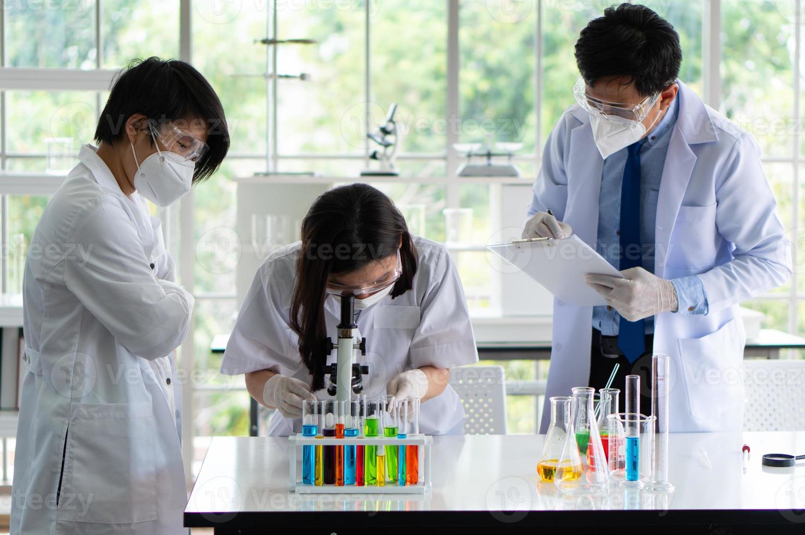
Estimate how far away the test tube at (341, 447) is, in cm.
325.2
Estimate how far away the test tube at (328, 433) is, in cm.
325.1
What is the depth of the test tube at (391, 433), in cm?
325.6
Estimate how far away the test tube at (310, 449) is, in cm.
325.2
